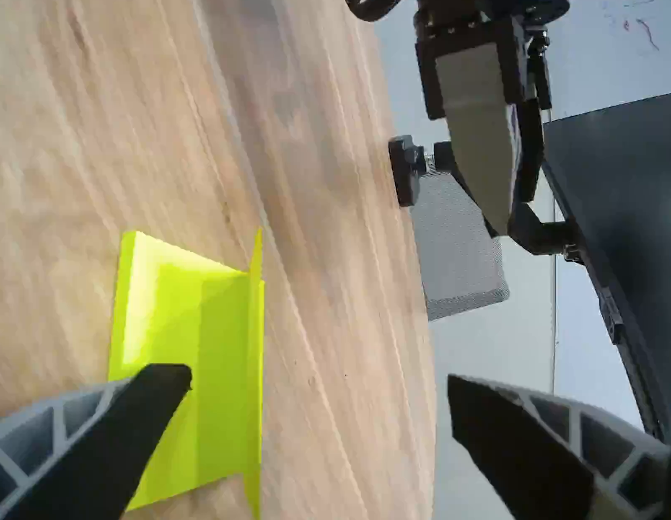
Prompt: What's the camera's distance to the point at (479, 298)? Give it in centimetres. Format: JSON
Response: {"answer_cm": 122}

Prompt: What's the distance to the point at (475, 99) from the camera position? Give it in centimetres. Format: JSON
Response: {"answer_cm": 16}

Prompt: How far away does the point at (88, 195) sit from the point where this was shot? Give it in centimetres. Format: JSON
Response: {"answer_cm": 10}

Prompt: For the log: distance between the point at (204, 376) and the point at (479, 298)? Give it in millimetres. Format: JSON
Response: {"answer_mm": 1186}

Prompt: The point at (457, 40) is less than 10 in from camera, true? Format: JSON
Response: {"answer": true}

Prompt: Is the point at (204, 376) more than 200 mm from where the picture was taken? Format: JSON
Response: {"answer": false}

